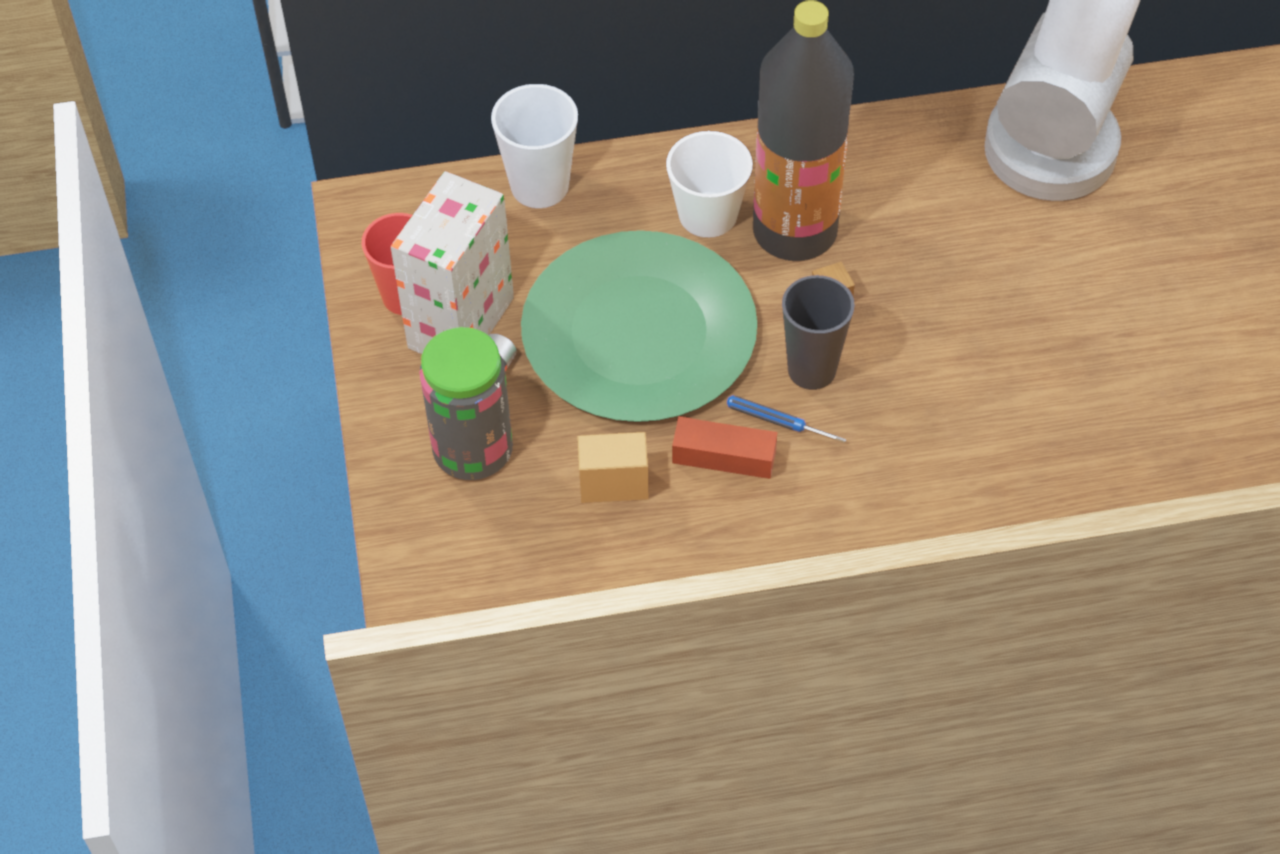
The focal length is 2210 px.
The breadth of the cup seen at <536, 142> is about 0.07 m.
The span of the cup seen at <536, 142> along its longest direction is 0.12 m.
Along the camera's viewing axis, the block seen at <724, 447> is 2.09 m out.
